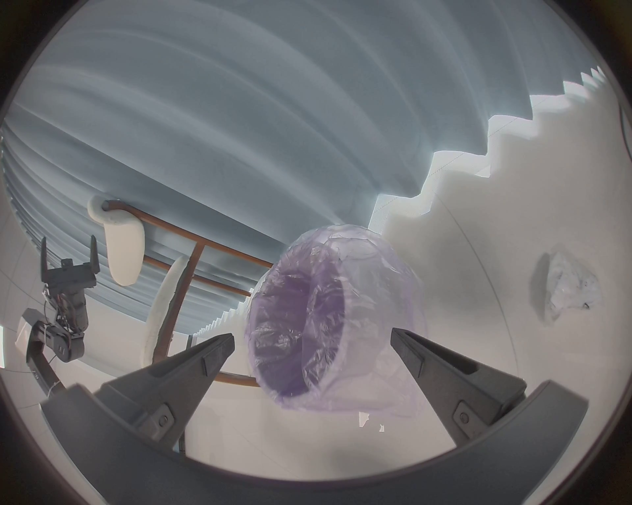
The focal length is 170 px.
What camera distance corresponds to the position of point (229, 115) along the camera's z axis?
23.0cm

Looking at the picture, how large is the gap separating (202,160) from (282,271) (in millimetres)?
340

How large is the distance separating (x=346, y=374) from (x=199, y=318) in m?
1.646

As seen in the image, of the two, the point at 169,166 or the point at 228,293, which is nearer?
the point at 169,166

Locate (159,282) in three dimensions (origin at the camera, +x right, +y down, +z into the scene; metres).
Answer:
(-0.845, 0.156, 0.716)

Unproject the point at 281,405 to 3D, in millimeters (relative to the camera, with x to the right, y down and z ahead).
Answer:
(-40, 182, 160)

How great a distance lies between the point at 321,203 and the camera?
0.374m

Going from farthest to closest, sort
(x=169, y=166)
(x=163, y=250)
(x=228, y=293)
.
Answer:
(x=228, y=293) → (x=163, y=250) → (x=169, y=166)

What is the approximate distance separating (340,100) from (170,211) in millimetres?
530

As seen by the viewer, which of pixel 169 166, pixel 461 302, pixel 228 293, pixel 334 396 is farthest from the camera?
pixel 228 293

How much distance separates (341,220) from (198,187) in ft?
1.210

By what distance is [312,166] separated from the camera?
336 mm

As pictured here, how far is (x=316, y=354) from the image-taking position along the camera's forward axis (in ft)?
0.506

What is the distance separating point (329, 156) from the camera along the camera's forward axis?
352 mm

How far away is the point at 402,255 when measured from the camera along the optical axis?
38.7 centimetres

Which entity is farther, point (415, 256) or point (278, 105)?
point (415, 256)

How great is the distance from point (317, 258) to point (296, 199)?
0.319m

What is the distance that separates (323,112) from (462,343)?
18.69 inches

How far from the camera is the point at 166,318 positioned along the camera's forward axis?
341 mm

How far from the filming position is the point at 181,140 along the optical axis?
0.295m

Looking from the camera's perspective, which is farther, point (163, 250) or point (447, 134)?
point (163, 250)

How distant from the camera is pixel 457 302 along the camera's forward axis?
10.03 inches

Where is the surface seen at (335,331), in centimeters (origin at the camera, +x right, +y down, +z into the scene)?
(2.0, 7.5, 15.5)
